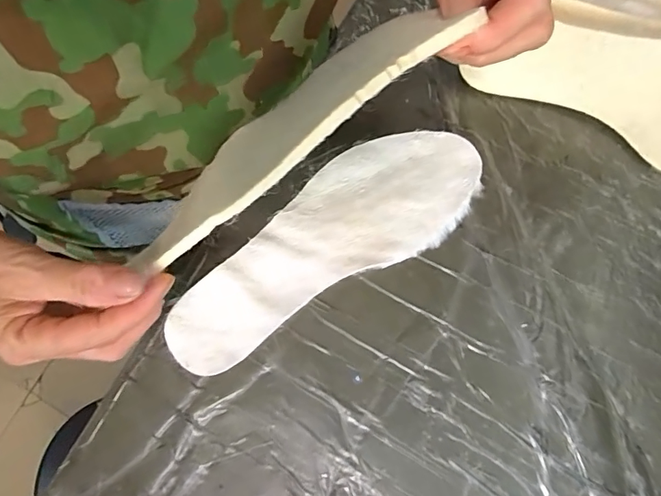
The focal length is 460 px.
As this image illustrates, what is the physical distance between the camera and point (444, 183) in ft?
1.240

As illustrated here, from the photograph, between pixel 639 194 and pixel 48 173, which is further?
pixel 639 194

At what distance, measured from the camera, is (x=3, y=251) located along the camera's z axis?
224 millimetres

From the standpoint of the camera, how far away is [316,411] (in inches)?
13.58

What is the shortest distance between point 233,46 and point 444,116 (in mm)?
237

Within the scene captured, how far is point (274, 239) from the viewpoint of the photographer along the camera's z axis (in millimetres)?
368

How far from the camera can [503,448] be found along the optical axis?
1.103 ft

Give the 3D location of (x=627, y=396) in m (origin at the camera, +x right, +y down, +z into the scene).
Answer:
(0.219, 0.110, 0.345)

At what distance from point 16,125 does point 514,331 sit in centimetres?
34.0

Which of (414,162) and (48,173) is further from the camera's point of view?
(414,162)

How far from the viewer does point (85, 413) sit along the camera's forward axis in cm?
107.9

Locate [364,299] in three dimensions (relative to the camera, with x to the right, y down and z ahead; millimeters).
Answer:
(27, 41, 369)

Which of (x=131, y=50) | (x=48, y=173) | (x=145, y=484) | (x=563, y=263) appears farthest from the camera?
(x=563, y=263)

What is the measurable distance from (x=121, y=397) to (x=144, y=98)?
23.9cm

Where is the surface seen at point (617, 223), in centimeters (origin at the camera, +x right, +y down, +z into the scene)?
(23.3, -2.0, 38.0)

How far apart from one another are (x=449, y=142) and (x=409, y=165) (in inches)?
1.60

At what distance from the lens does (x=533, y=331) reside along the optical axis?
0.358m

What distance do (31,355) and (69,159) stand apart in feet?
0.332

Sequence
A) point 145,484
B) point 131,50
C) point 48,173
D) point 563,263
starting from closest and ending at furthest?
point 131,50, point 48,173, point 145,484, point 563,263

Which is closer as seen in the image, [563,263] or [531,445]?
[531,445]

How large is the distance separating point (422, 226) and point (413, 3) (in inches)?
8.89

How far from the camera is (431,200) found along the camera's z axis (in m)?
0.374

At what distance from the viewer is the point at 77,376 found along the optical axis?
1.109 m
